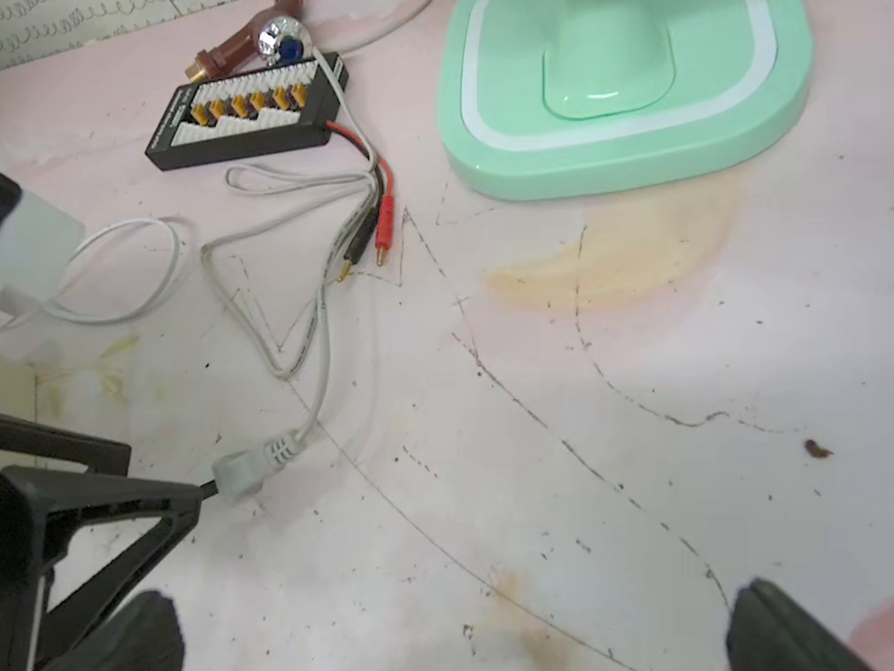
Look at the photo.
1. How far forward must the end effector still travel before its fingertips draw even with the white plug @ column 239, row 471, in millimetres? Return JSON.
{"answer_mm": 145}
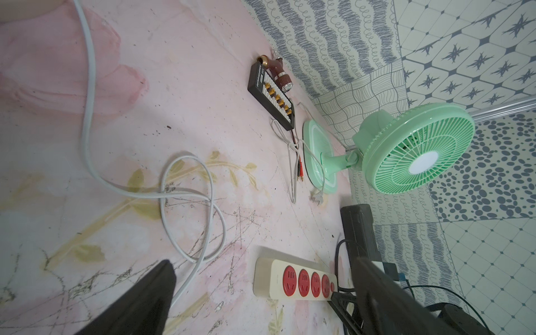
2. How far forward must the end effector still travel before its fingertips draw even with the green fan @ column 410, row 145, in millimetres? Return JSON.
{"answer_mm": 285}
